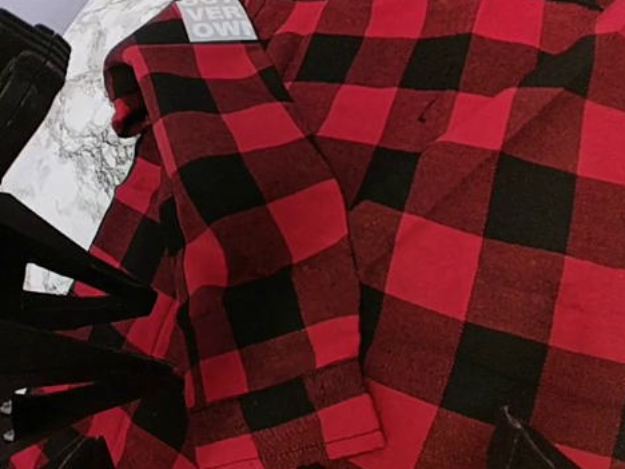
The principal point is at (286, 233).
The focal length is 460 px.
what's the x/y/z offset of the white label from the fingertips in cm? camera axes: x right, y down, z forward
(-5.8, -21.9, 23.3)
